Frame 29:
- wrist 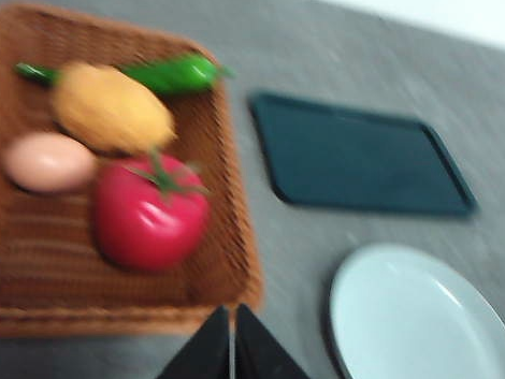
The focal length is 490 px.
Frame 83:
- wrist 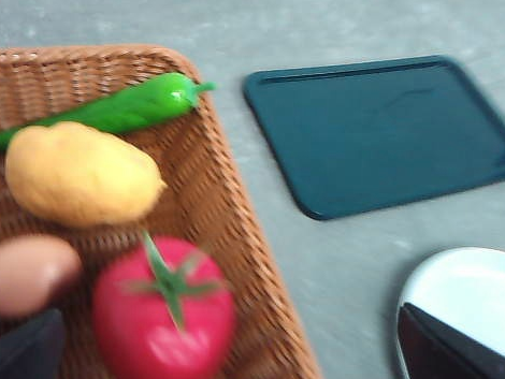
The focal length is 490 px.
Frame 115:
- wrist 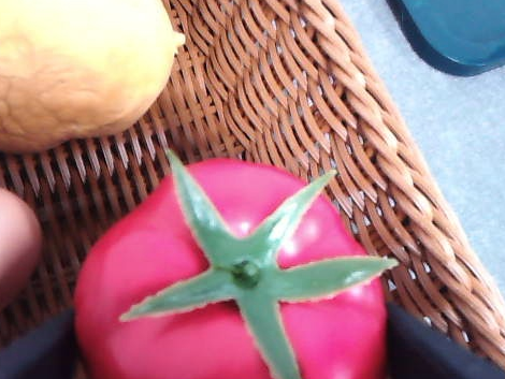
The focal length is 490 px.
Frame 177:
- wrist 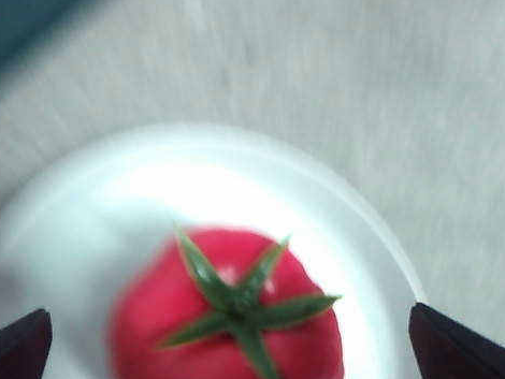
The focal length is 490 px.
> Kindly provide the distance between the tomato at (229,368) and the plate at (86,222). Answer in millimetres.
Approx. 98 mm.
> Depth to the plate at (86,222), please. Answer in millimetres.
Approx. 207 mm.
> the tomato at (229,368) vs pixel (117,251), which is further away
Pixel (117,251).
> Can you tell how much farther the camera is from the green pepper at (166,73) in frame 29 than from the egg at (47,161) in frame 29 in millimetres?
Approx. 89 mm.
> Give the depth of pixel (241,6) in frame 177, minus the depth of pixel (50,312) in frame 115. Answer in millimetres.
132 mm.
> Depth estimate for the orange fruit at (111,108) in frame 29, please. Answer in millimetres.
Approx. 364 mm.
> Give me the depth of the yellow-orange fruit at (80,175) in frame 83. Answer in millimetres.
Approx. 286 mm.
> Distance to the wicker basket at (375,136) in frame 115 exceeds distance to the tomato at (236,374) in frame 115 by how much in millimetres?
Approx. 53 mm.
